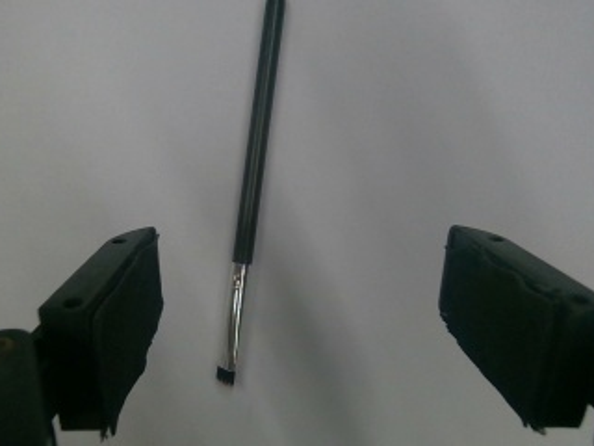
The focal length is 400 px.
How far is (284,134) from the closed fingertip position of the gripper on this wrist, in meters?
0.057

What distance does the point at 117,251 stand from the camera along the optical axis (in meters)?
0.080

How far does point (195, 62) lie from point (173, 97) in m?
0.016

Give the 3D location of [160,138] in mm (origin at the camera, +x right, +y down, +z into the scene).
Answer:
(-51, -32, 148)

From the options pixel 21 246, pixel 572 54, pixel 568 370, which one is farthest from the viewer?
pixel 572 54

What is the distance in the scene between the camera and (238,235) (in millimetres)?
152

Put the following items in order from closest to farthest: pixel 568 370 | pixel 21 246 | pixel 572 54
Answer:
pixel 568 370 < pixel 21 246 < pixel 572 54

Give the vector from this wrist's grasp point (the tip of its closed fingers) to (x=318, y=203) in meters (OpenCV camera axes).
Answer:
(0.008, -0.014, 0.043)

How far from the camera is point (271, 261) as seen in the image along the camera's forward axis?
155mm

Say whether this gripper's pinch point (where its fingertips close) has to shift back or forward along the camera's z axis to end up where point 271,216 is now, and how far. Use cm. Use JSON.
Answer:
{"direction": "forward", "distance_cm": 4.1}

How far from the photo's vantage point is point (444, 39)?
0.159m

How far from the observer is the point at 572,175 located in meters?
0.168

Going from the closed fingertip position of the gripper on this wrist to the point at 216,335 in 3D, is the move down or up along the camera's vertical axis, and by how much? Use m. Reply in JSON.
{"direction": "down", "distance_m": 0.037}

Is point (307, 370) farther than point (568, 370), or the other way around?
point (307, 370)

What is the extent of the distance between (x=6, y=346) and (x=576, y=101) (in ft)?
0.656

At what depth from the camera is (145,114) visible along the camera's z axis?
0.147 metres

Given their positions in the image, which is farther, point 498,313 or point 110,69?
point 110,69

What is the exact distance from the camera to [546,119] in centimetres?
16.6

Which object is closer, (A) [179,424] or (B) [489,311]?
(B) [489,311]

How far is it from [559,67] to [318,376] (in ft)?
0.503

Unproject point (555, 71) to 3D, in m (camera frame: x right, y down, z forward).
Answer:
(0.101, -0.059, 0.165)

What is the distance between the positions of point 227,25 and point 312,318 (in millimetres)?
116

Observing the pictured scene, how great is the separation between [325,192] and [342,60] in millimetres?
50

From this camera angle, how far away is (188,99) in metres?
0.148

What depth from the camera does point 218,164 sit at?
151 millimetres

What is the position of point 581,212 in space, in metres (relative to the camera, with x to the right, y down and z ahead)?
(0.113, -0.004, 0.169)
